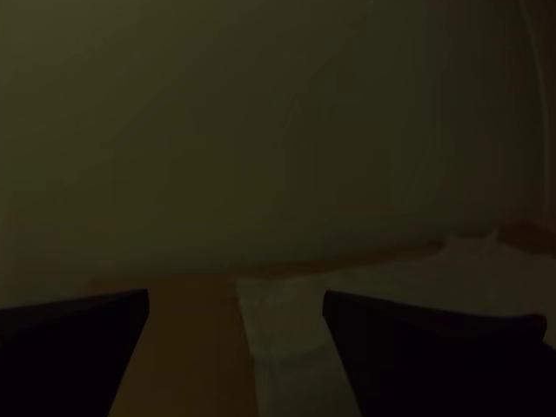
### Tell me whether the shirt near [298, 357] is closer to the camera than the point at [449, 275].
yes

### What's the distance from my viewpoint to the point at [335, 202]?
60 centimetres, roughly.

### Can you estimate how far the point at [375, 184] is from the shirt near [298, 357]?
Roughly 42 centimetres.

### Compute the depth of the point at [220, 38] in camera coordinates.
That's 46 centimetres.

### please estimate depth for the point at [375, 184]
I'd estimate 61 centimetres.

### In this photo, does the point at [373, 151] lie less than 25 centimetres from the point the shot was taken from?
no

